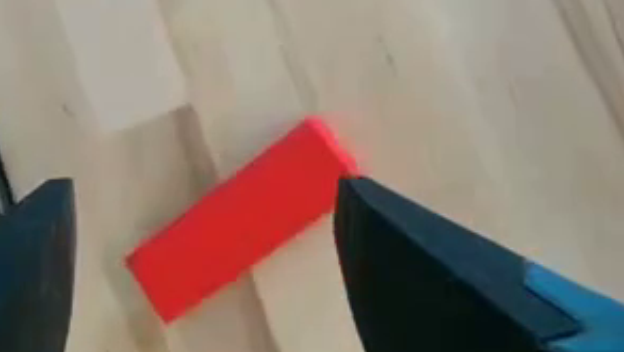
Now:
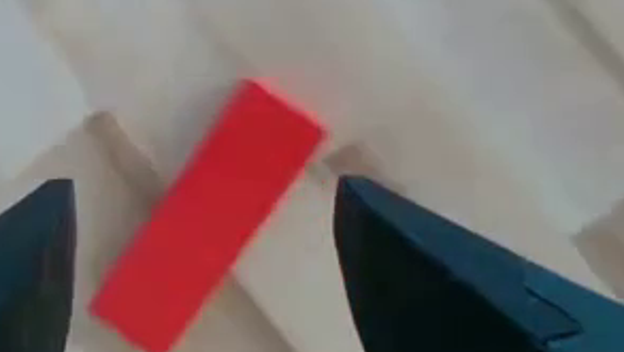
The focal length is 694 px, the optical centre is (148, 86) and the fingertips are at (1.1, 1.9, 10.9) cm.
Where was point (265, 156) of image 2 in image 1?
[301, 185]
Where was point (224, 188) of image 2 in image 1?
[260, 200]
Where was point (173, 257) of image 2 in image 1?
[202, 241]
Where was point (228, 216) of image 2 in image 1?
[256, 223]
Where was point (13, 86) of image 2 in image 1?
[130, 64]
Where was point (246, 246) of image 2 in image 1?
[267, 256]
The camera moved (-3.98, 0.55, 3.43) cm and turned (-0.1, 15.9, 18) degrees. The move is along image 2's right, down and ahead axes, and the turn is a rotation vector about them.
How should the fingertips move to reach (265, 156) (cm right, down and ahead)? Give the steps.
Match in image 1: (301, 185)
Lens distortion: small
Corrected for the turn = (301, 185) rotated by (0.1, -15.9, -18) degrees = (131, 160)
Shift in x = 131 − 265 = -134 px
Pixels from centre = 131 − 148 = -17 px
Depth = (focal length × move right − pixels from centre × move ahead) ÷ shift = (694 × (-3.98) − (-17) × 3.43) ÷ (-134) = (-2762.12 − (-58.31)) ÷ (-134) = -2703.81 ÷ (-134) = 20.2 cm
Right of the camera = (x − centre x) × depth ÷ focal length = (265 − 148) × 20.2 ÷ 694 = 3.4 cm
Down from the camera = (y − centre y) × depth ÷ focal length = (156 − 86) × 20.2 ÷ 694 = 2.0 cm
Offset = (right, down, depth) − fingertips = (3.4, 2.0, 20.2) − (1.1, 1.9, 10.9) = (2.3, 0.1, 9.3) cm
Between the fingers? no
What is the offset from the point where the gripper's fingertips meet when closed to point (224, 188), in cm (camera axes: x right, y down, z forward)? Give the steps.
Match in image 1: (260, 200)
Lens distortion: small
Corrected for the turn = (260, 200) rotated by (0.1, -15.9, -18) degrees = (98, 188)
Shift in x = 98 − 224 = -126 px
Pixels from centre = 98 − 148 = -50 px
Depth = (focal length × move right − pixels from centre × move ahead) ÷ shift = (694 × (-3.98) − (-50) × 3.43) ÷ (-126) = (-2762.12 − (-171.5)) ÷ (-126) = -2590.62 ÷ (-126) = 20.6 cm
Right of the camera = (x − centre x) × depth ÷ focal length = (224 − 148) × 20.6 ÷ 694 = 2.3 cm
Down from the camera = (y − centre y) × depth ÷ focal length = (188 − 86) × 20.6 ÷ 694 = 3.0 cm
Offset = (right, down, depth) − fingertips = (2.3, 3.0, 20.6) − (1.1, 1.9, 10.9) = (1.2, 1.1, 9.7) cm
Between the fingers? no
